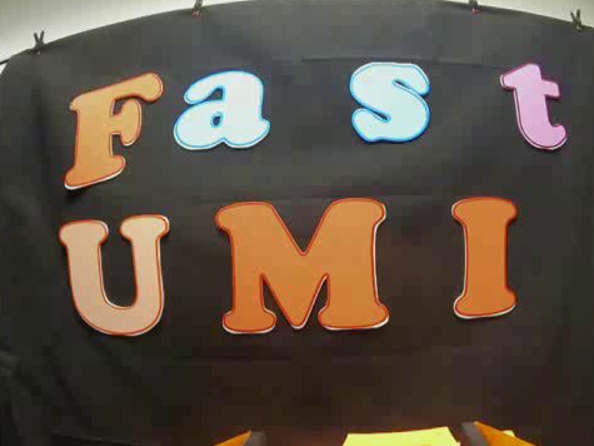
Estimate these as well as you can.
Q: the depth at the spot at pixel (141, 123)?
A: approx. 99 centimeters
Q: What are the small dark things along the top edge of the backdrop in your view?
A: They look like clips holding up the cloth.
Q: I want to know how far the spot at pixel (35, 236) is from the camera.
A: approx. 95 centimeters
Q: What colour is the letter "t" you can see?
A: Pinkish purple.
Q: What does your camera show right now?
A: Large cut-out letters spelling "Fast UMI" are fixed to a black cloth backdrop, with a bit of something yellow and the orange and dark gripper tips at the bottom edge.
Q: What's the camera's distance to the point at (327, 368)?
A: approx. 86 centimeters
